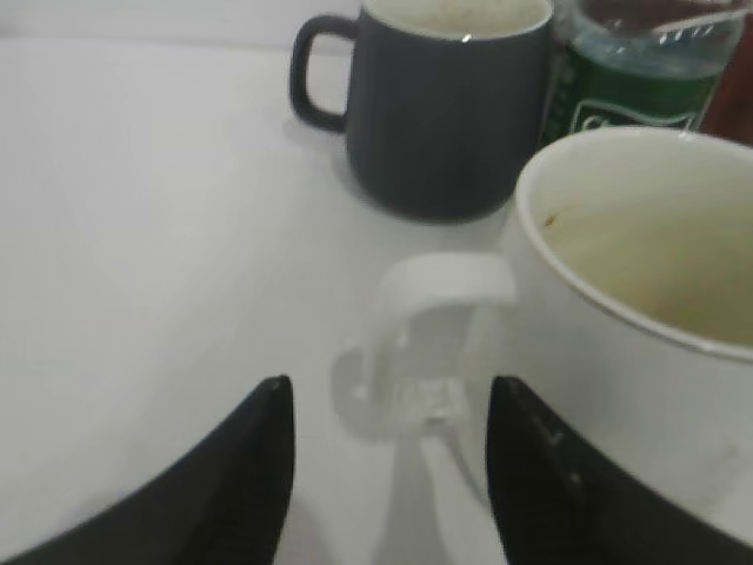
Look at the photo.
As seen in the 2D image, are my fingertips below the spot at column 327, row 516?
No.
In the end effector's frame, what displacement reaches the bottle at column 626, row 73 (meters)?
Right by 0.085m, then up by 0.064m, then forward by 0.119m.
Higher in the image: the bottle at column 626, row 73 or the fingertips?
The bottle at column 626, row 73.
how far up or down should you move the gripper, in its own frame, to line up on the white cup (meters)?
Up by 0.015m.
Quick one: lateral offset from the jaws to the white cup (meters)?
Right by 0.049m.
